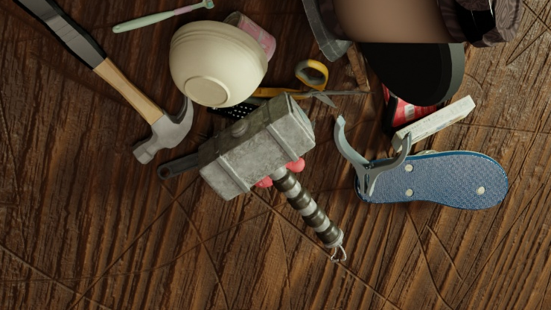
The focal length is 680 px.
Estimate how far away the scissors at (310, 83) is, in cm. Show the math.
Opposite edges: (256, 88), (369, 93)
True size across the line of sight ≈ 18.0 cm
Apparent size = √((369 − 256)² + (93 − 88)²) = 113 px
Distance from the camera = focal length × true size / apparent size = 680 × 18.0 / 113 = 108.3 cm
